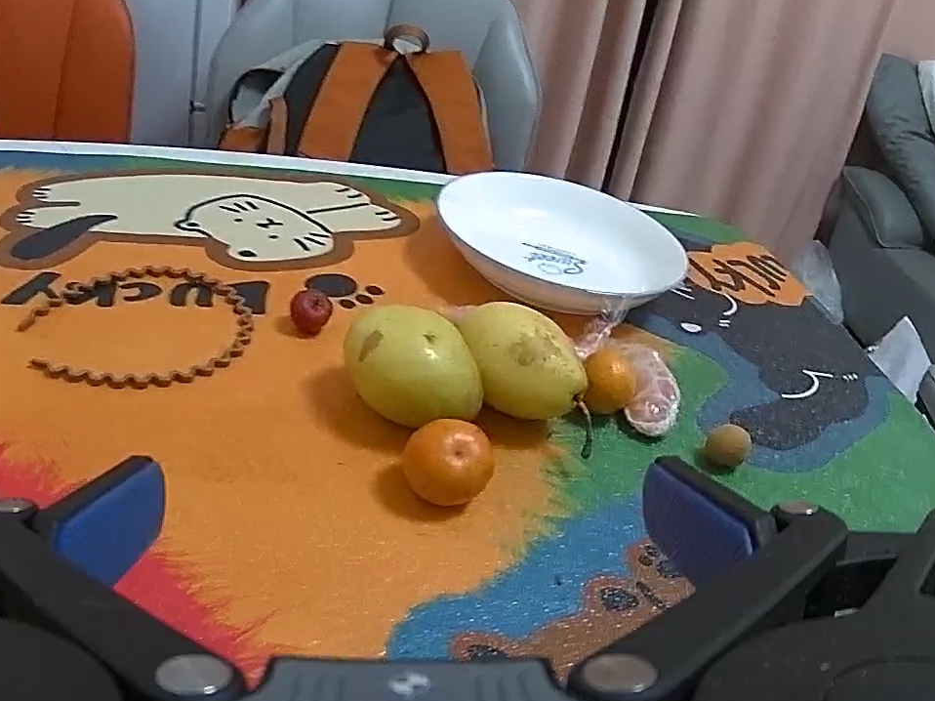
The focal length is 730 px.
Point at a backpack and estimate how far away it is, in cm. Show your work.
Position in the image: (395, 103)
Opposite edges: (239, 78), (482, 105)
Size in the image = √((482 - 239)² + (105 - 78)²) = 244 px
Physical size ≈ 33.6 cm
Distance from the camera = focal length · physical size / size in the image = 730 · 33.6 / 244 = 100.5 cm
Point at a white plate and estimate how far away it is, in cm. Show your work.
Position in the image: (558, 243)
Opposite edges: (436, 205), (675, 284)
Size in the image = √((675 - 436)² + (284 - 205)²) = 252 px
Physical size ≈ 19.6 cm
Distance from the camera = focal length · physical size / size in the image = 730 · 19.6 / 252 = 56.8 cm
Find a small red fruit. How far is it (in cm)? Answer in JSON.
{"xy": [308, 309], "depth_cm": 44.4}
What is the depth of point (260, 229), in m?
0.565
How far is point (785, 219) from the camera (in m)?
2.087
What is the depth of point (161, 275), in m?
0.482
